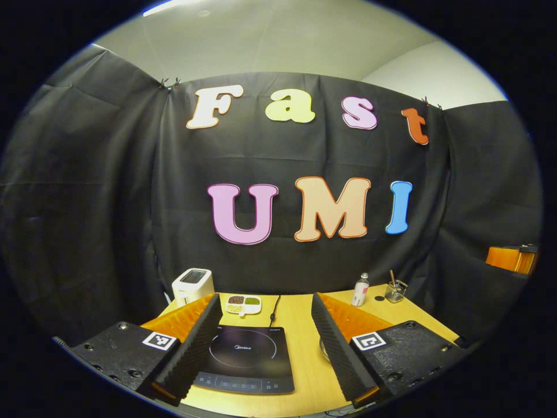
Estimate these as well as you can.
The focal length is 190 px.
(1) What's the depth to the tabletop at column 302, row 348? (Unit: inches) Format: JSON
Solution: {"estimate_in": 17.6}
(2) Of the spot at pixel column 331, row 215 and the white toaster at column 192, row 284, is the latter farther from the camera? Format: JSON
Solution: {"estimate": false}
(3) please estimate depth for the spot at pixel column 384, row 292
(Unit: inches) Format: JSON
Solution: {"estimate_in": 30.5}
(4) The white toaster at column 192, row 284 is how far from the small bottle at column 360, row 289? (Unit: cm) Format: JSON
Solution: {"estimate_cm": 68.5}
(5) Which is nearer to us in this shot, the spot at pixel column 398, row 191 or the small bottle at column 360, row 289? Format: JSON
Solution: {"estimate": "small bottle at column 360, row 289"}
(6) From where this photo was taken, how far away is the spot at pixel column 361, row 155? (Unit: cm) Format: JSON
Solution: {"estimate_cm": 79.2}
